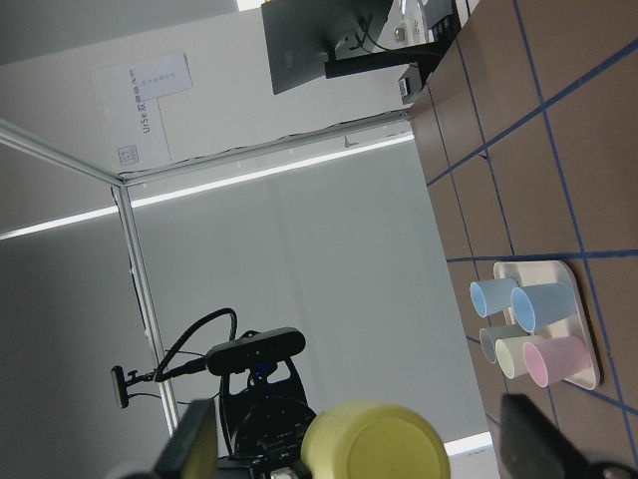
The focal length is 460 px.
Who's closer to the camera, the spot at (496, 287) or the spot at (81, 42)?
the spot at (496, 287)
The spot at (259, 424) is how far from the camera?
0.36 m
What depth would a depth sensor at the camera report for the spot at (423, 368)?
2.57 m
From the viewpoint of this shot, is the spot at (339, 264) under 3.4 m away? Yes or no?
yes
